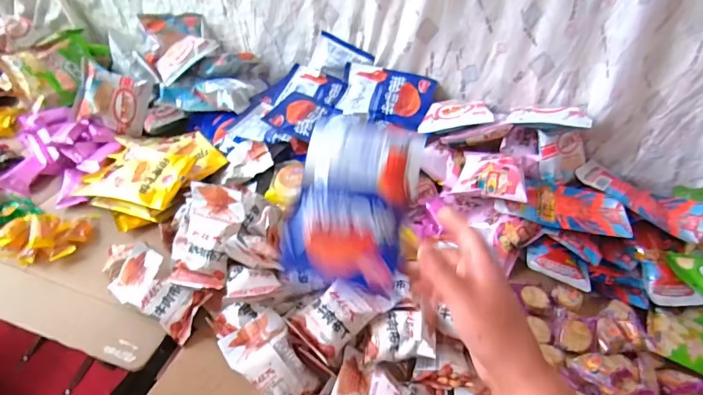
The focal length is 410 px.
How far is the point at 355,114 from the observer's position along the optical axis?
2.387 feet

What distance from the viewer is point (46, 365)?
77.6cm

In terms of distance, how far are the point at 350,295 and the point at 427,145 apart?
1.103 ft

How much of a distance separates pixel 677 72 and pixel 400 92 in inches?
16.91

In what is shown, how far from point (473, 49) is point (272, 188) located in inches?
16.68

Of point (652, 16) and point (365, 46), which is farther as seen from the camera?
point (365, 46)

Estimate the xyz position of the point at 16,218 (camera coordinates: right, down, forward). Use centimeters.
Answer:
(-51.0, 3.2, 63.3)

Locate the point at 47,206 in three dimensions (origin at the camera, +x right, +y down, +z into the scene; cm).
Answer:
(-50.0, 1.6, 68.3)

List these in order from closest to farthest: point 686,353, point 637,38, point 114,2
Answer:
point 686,353, point 637,38, point 114,2

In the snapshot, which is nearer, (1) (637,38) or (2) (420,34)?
(1) (637,38)

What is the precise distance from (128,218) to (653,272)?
0.83 m

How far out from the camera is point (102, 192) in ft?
2.13

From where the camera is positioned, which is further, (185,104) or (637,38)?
(185,104)

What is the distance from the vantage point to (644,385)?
47.4cm

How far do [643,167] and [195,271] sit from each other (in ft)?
2.51

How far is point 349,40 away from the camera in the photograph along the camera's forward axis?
782mm

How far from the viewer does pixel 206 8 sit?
0.85 meters

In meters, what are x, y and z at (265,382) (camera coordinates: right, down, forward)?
(-0.098, 0.213, 0.460)

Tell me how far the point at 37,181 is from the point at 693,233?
106.7 cm

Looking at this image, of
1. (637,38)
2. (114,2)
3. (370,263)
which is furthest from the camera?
(114,2)

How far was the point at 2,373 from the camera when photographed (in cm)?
76.1

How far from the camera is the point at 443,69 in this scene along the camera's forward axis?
748 mm

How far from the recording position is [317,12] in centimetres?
77.4
